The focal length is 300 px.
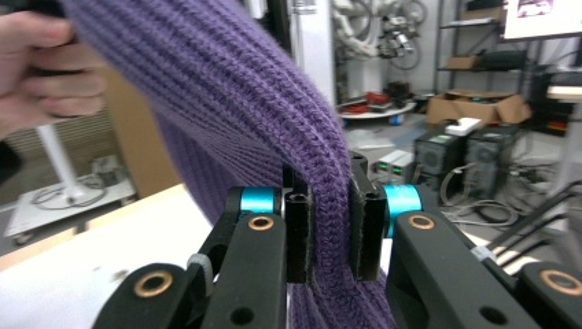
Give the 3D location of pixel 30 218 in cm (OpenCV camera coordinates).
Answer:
(-152.4, 32.2, 173.3)

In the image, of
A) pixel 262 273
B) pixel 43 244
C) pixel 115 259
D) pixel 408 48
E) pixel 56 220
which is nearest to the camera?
pixel 262 273

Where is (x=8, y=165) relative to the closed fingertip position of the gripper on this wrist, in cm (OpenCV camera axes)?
(-24.8, -0.5, 13.9)

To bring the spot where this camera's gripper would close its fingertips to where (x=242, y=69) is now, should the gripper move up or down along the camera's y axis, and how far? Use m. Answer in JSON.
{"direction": "up", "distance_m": 0.030}

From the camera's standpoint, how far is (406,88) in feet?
10.348

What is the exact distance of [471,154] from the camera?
155.4 cm

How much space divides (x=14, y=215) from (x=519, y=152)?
314.5 centimetres

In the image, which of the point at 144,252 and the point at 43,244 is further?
the point at 43,244

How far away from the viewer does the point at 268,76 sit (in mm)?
76

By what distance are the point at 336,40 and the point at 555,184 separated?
190.9 cm

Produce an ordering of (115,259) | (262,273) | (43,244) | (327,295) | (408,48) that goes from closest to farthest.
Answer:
(262,273), (327,295), (115,259), (43,244), (408,48)

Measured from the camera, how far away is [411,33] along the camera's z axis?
2.812m

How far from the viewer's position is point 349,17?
8.684ft

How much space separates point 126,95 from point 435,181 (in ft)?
5.861

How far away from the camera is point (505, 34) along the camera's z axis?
133.0 centimetres

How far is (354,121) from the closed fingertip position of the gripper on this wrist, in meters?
3.112

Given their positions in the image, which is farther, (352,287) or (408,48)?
(408,48)

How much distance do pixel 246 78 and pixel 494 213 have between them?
178.1 centimetres

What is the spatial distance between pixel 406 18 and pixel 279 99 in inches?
129.55

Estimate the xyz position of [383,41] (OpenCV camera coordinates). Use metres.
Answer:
(0.869, -1.149, 2.796)

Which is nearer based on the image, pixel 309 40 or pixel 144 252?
pixel 144 252

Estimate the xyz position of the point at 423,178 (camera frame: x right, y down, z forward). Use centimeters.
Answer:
(70.5, 8.1, 158.7)

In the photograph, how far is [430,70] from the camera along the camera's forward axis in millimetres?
3103

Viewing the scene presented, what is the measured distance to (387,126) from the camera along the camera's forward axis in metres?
2.867

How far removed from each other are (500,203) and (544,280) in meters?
1.813

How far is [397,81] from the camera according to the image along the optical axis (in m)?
3.362

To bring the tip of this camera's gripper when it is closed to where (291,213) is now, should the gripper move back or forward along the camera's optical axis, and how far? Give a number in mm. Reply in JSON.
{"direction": "back", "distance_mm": 33}
